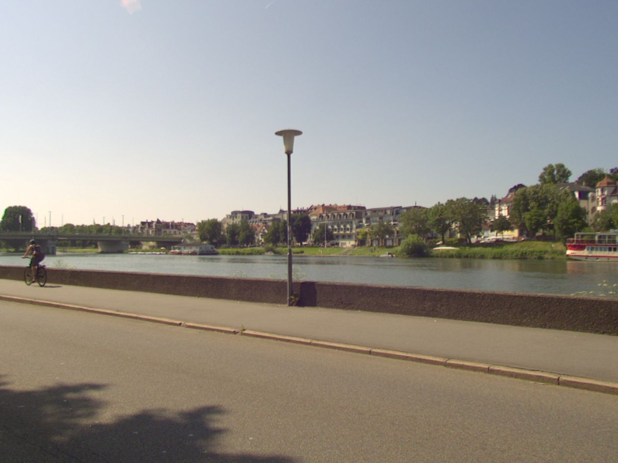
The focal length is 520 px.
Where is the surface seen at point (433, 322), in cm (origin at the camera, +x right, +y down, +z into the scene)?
(218, 155, 933)

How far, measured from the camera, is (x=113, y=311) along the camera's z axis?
1173cm

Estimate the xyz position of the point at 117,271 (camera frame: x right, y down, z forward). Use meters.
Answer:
(-7.20, 1.44, 19.11)

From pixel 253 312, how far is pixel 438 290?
12.6 feet

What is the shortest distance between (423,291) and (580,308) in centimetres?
259

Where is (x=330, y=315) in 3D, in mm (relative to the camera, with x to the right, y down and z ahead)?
(415, 1637, 10489)

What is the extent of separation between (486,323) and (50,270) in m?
14.7

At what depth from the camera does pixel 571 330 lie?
8.53m

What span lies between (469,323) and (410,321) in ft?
3.26

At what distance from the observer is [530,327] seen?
8.87 m

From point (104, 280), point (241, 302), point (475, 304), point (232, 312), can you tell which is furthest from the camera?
point (104, 280)

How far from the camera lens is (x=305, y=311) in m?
11.1

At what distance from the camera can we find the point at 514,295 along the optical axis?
9035 millimetres

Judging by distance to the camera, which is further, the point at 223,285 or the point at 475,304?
the point at 223,285

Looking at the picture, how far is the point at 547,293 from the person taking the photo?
8851 mm

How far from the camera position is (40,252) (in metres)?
17.9

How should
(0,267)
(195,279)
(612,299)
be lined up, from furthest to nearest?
(0,267) > (195,279) > (612,299)

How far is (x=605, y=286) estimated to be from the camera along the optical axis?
9161 millimetres

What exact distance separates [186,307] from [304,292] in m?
2.80

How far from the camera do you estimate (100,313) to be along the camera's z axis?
38.3 feet

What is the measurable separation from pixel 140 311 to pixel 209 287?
2.60 meters

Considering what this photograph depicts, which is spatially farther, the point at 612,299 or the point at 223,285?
the point at 223,285

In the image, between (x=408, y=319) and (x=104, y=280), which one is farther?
(x=104, y=280)
